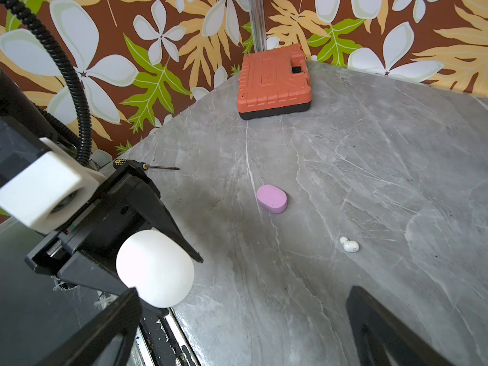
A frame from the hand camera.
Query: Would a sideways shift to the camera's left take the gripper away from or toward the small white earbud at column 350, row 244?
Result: Away from
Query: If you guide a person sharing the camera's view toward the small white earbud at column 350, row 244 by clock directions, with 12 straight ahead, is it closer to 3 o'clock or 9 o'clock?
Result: 3 o'clock
